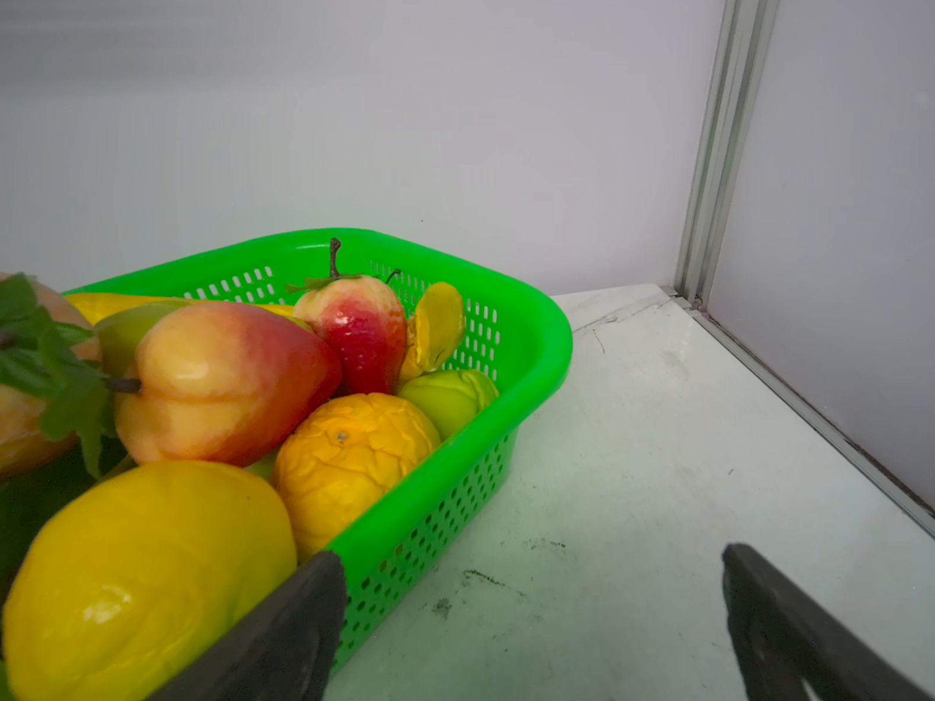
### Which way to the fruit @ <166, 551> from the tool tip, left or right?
left

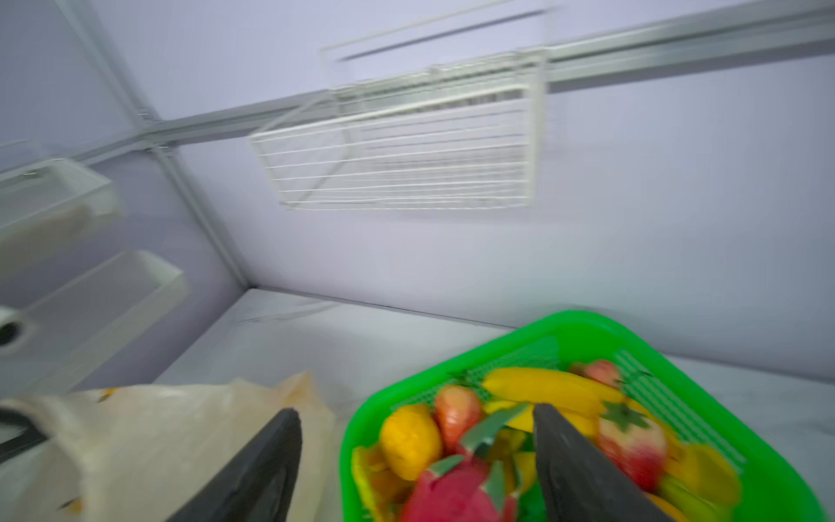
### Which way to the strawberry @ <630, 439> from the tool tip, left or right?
right

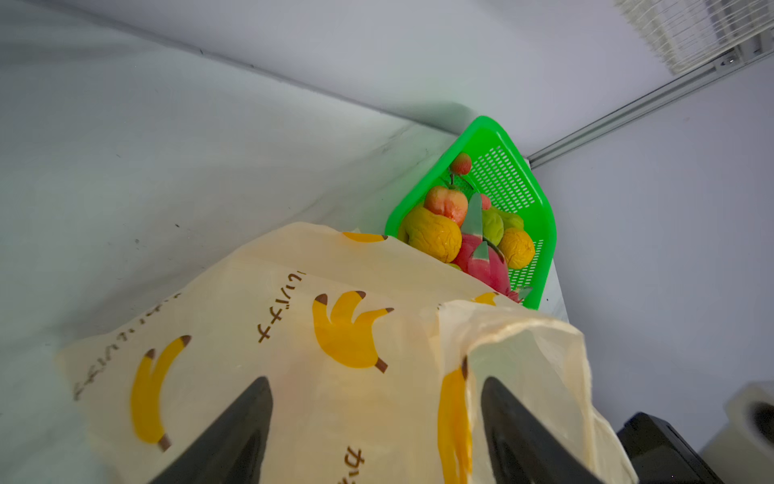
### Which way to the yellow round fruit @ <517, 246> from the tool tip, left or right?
right

